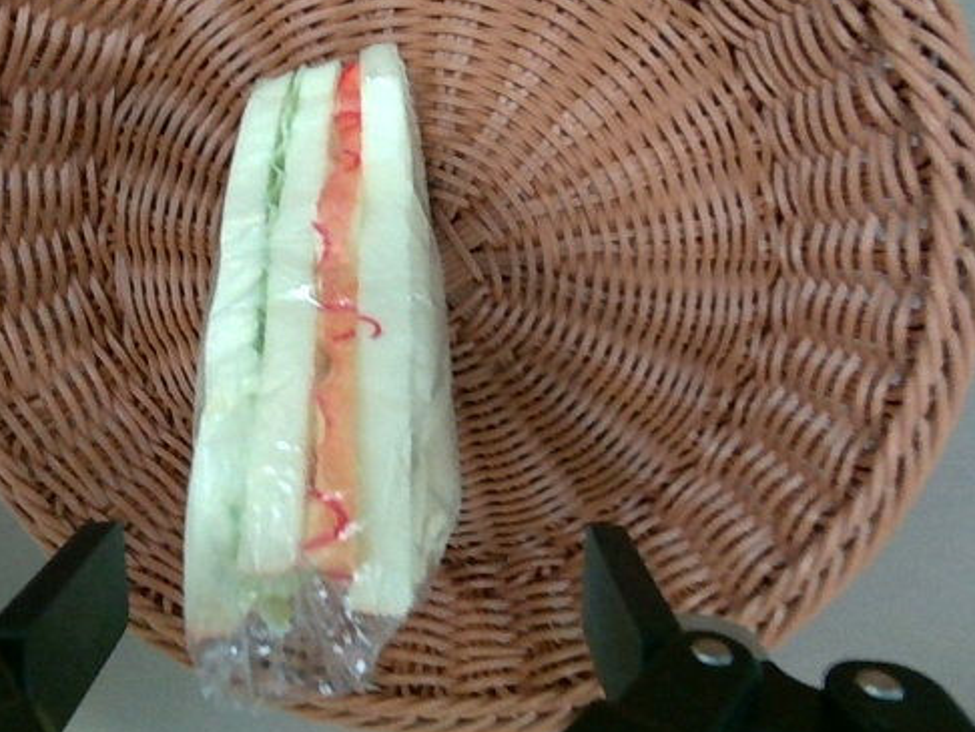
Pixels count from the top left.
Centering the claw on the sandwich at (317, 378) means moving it 10 millimeters to the left and 31 millimeters up.
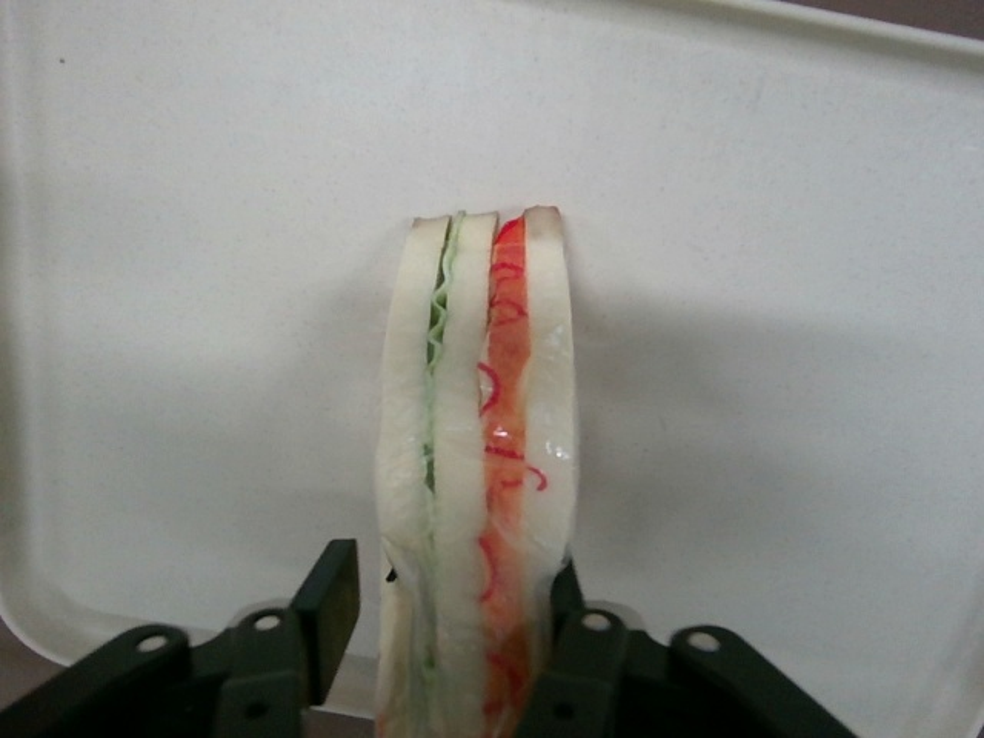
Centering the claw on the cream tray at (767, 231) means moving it 97 millimeters to the right and 93 millimeters up.
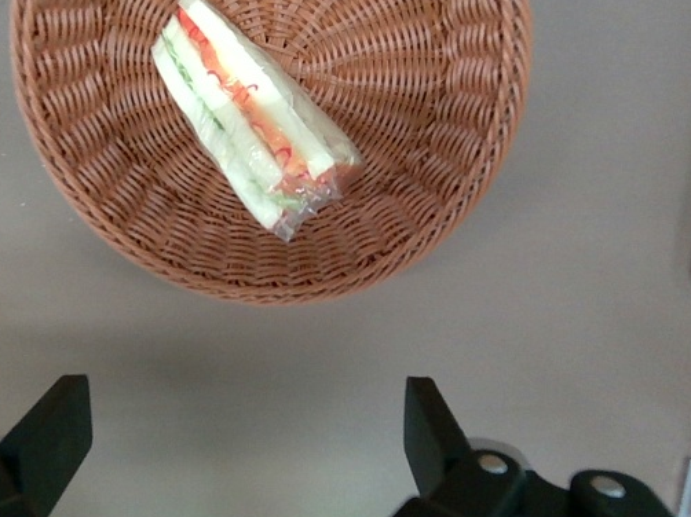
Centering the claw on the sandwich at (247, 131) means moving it 9 millimeters to the left and 75 millimeters up.
